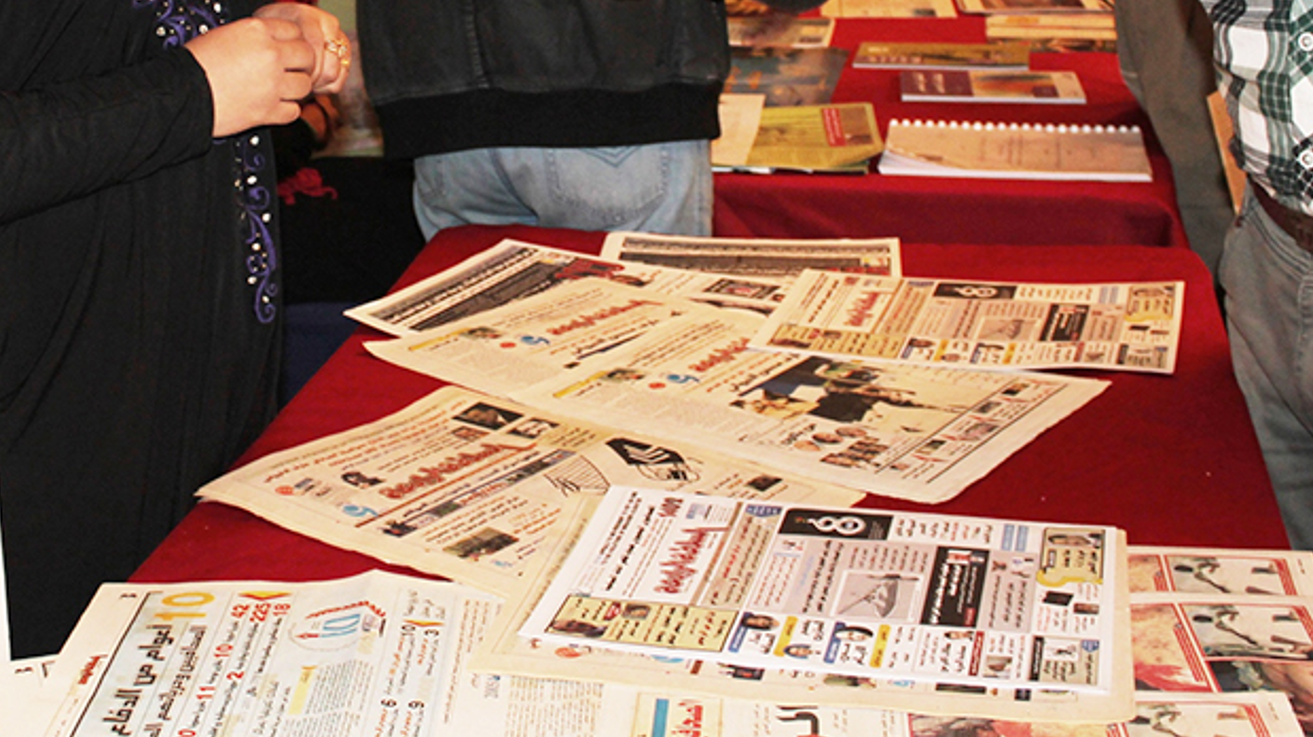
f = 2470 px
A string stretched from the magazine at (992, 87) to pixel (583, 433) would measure 1.24 m.
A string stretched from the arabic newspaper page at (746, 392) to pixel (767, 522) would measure 0.22 m.
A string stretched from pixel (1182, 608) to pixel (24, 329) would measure 0.90 m.
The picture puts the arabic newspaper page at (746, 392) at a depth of 1.93 m.
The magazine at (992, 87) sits 3.01 m from the camera.
